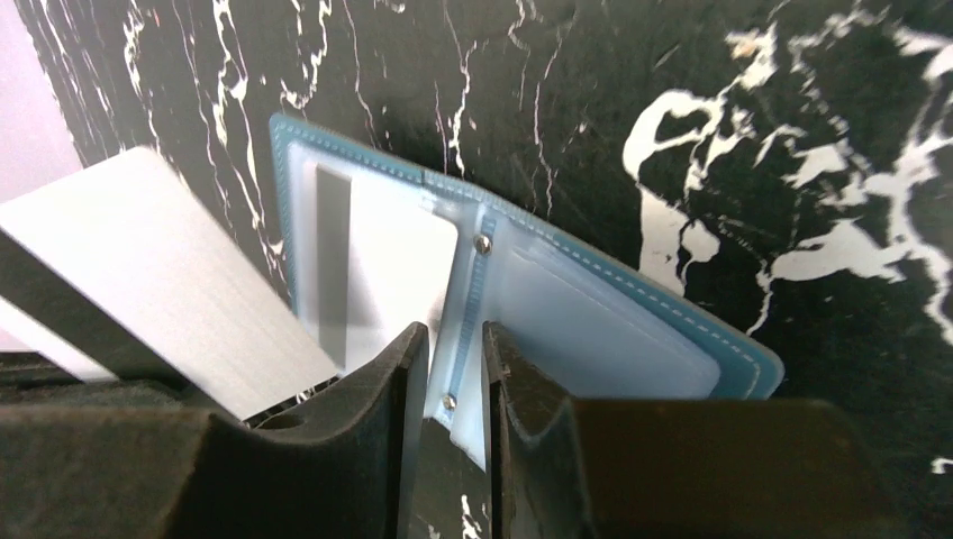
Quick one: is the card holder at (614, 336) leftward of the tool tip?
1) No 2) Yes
1
